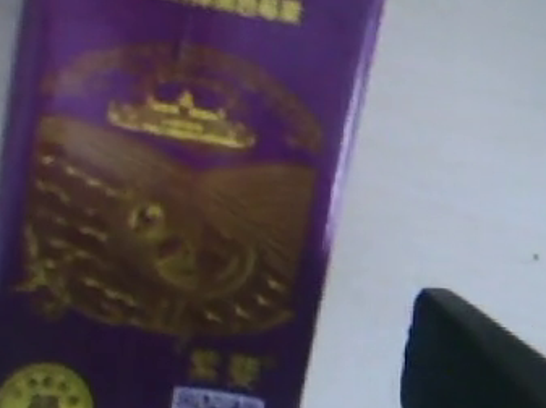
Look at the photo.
1. Sideways adjustment for the small dark purple boxy carton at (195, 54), in cm? Format: JSON Count right as positive.
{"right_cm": 0.4}
2. Going by the picture from the wrist, should the gripper shift up or shift down to point at the small dark purple boxy carton? Format: JSON
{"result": "up"}
